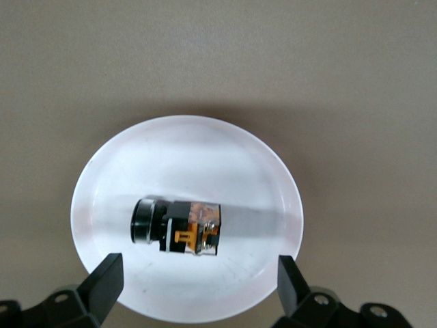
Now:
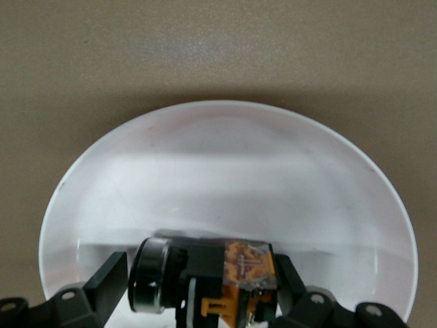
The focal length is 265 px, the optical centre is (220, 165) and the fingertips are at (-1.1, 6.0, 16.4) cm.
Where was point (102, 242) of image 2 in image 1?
[109, 203]
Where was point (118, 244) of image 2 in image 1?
[120, 205]
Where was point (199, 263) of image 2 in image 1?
[174, 211]
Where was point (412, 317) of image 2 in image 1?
[299, 257]
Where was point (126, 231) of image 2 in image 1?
[126, 196]
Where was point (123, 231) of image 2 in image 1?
[124, 196]
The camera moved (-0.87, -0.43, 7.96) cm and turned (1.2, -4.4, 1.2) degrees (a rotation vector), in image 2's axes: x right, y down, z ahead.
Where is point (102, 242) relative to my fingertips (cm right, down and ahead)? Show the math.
Match in image 1: (109, 203)
Lens distortion: small
Corrected for the turn = (109, 203) rotated by (-1.2, 4.4, -1.2) degrees = (133, 210)
Parallax in y = 210 − 242 = -32 px
Pixels from centre = 210 − 165 = 45 px
Depth = (focal length × move down − pixels from centre × move ahead) ÷ parallax = (265 × (-0.43) − 45 × 7.96) ÷ (-32) = (-113.95 − 358.2) ÷ (-32) = -472.15 ÷ (-32) = 14.8 cm
Right of the camera = (x − centre x) × depth ÷ focal length = (102 − 220) × 14.8 ÷ 265 = -6.6 cm
Down from the camera = (y − centre y) × depth ÷ focal length = (242 − 165) × 14.8 ÷ 265 = 4.3 cm
Offset = (right, down, depth) − fingertips = (-6.6, 4.3, 14.8) − (-1.1, 6.0, 16.4) = (-5.5, -1.7, -1.6) cm
Between the fingers? no
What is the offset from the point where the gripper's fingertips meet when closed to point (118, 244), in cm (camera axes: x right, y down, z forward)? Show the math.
Match in image 1: (120, 205)
Lens distortion: small
Corrected for the turn = (120, 205) rotated by (-1.2, 4.4, -1.2) degrees = (143, 211)
Parallax in y = 211 − 244 = -33 px
Pixels from centre = 211 − 165 = 46 px
Depth = (focal length × move down − pixels from centre × move ahead) ÷ parallax = (265 × (-0.43) − 46 × 7.96) ÷ (-33) = (-113.95 − 366.16) ÷ (-33) = -480.11 ÷ (-33) = 14.5 cm
Right of the camera = (x − centre x) × depth ÷ focal length = (118 − 220) × 14.5 ÷ 265 = -5.6 cm
Down from the camera = (y − centre y) × depth ÷ focal length = (244 − 165) × 14.5 ÷ 265 = 4.3 cm
Offset = (right, down, depth) − fingertips = (-5.6, 4.3, 14.5) − (-1.1, 6.0, 16.4) = (-4.5, -1.7, -1.9) cm
Between the fingers? no
